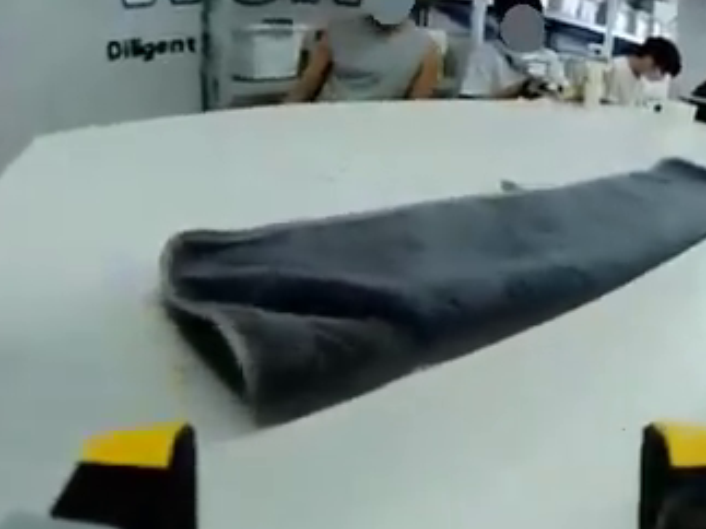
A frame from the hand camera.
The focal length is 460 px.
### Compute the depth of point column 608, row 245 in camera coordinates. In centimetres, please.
Approximately 33.4cm

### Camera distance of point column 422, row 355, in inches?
Approximately 9.1in

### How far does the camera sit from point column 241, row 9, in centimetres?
Approximately 225.1cm

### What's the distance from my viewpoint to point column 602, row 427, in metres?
Approximately 0.184m

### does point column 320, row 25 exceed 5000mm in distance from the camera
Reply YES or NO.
NO

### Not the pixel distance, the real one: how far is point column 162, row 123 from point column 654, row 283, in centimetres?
Approximately 96.9cm

